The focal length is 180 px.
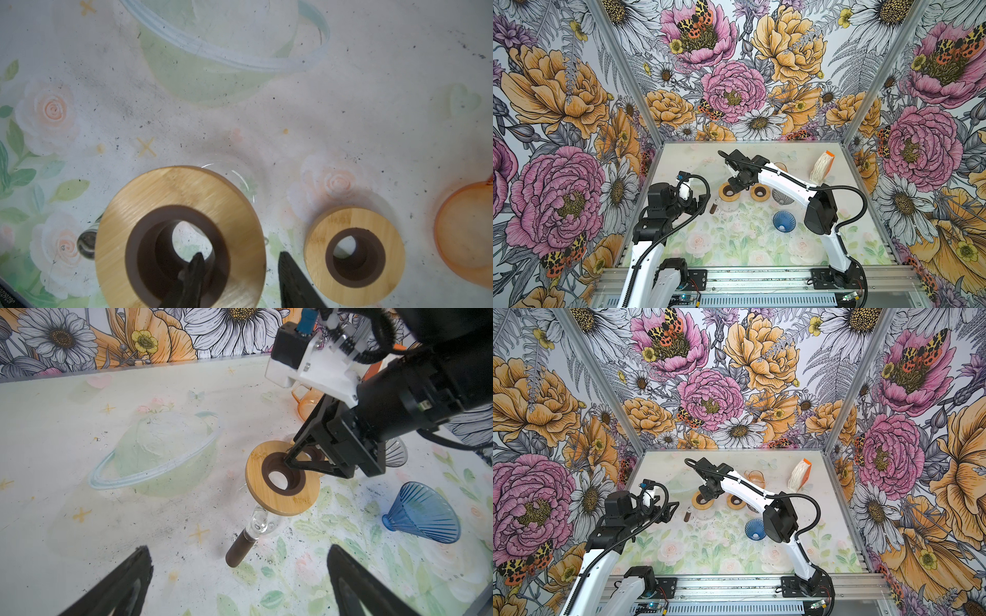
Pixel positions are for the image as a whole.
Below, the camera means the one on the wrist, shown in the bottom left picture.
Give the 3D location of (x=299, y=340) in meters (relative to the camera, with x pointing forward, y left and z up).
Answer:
(0.152, -0.045, 0.098)

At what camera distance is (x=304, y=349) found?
0.155m

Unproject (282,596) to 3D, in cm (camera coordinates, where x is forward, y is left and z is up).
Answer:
(28.0, -5.3, -18.8)

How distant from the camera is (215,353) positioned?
56.2 cm

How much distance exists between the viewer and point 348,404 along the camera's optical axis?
0.161 meters

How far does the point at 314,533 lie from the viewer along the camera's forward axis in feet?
1.106

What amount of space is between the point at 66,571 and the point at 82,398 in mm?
326

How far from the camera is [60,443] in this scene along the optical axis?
324 mm

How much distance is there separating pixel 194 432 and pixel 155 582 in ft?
0.849

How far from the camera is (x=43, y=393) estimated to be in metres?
0.369

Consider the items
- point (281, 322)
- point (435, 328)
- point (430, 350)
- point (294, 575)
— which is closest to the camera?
point (435, 328)

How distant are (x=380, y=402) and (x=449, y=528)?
31.0 cm

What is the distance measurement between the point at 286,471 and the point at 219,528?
14.7cm

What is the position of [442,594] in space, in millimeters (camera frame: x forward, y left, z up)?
(330, -334, -211)

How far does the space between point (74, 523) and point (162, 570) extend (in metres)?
0.152

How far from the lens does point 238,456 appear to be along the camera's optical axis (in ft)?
1.265

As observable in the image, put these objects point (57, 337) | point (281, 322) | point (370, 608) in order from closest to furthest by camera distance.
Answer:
point (370, 608) < point (57, 337) < point (281, 322)

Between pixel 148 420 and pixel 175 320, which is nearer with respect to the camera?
pixel 148 420

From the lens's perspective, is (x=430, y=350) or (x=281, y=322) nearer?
(x=430, y=350)

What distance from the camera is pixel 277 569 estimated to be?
29.7 cm

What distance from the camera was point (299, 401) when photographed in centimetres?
47.0

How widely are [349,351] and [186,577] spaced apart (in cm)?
32.4

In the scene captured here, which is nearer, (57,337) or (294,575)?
(294,575)
